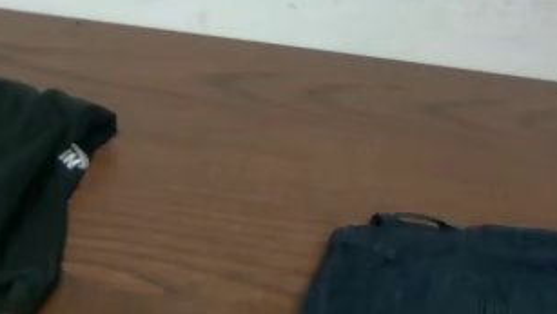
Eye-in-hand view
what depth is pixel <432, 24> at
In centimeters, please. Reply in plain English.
It's 58.1 cm away.
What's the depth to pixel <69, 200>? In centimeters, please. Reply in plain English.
Pixel <69, 200> sits about 36.7 cm away.
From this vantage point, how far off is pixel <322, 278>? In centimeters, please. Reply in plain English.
Looks like 32.8 cm.
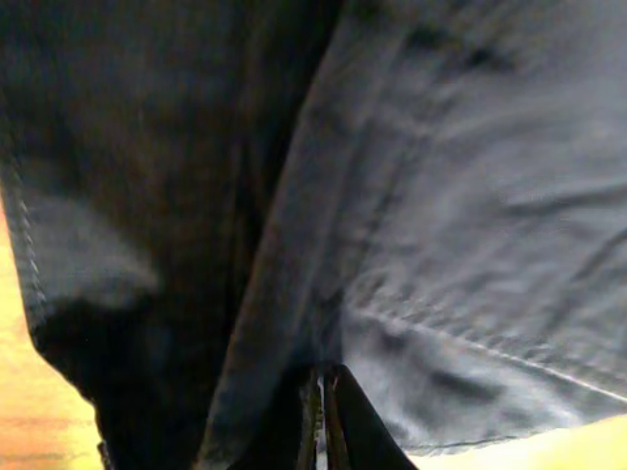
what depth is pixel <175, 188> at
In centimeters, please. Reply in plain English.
It's 8.3 cm away.
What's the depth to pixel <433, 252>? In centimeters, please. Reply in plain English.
Pixel <433, 252> sits about 11.1 cm away.
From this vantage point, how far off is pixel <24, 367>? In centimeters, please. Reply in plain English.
Looks like 9.8 cm.
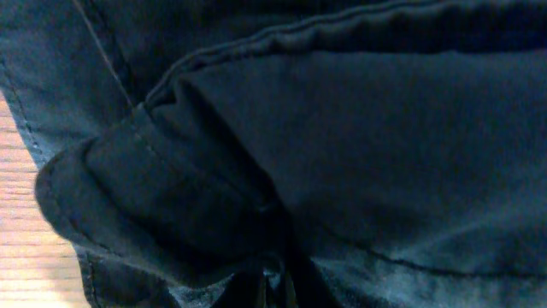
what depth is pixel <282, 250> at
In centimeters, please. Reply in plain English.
It's 8.5 cm away.
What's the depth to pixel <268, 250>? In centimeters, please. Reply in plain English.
Pixel <268, 250> sits about 8.5 cm away.
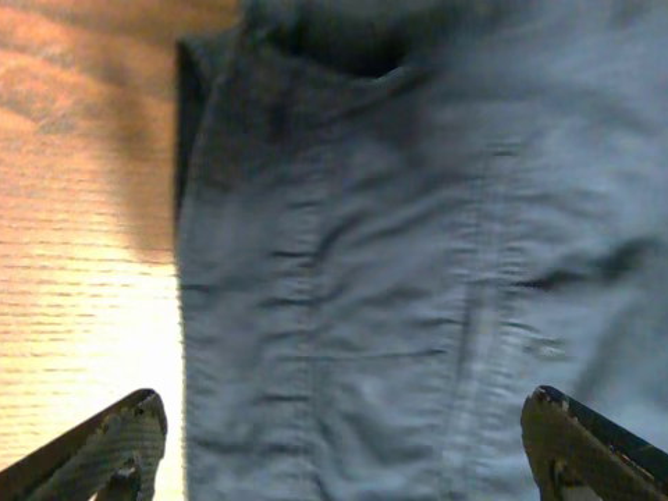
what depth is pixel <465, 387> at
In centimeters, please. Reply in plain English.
It's 18.1 cm away.
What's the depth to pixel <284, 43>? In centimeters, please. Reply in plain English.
Pixel <284, 43> sits about 14.4 cm away.
